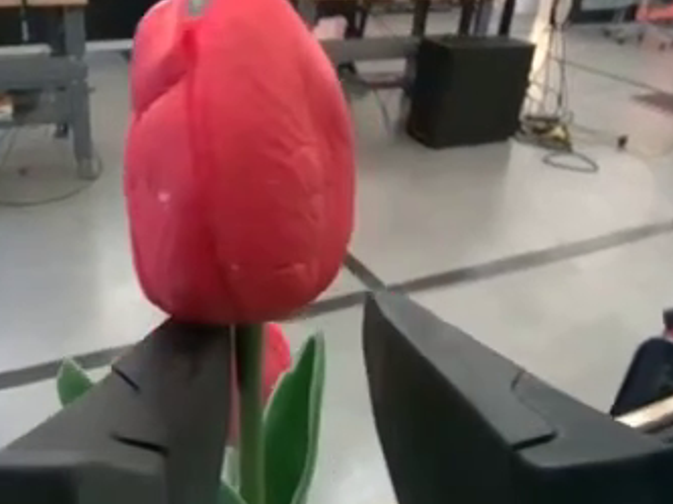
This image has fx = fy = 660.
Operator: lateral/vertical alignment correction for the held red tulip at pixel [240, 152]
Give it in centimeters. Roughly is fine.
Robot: 1 cm to the left, 3 cm up
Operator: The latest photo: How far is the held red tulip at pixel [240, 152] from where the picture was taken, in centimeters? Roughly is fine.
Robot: approx. 8 cm
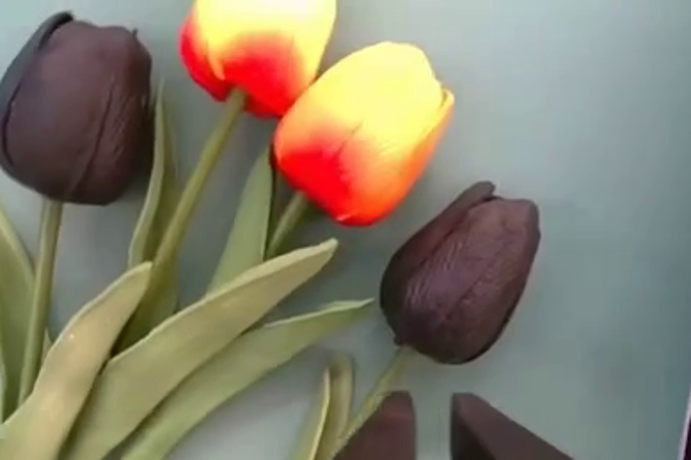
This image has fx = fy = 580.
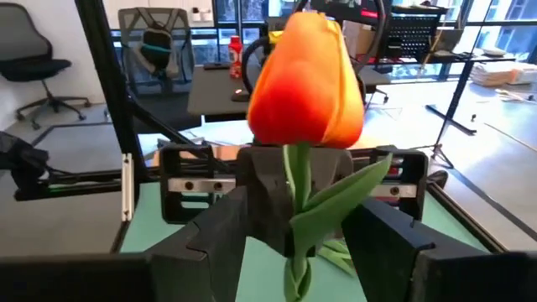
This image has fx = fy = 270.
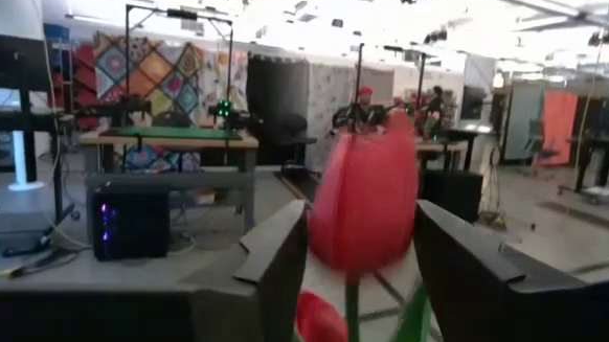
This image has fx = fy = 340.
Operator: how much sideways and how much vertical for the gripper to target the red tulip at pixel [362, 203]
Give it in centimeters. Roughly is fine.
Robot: 0 cm to the left, 1 cm up
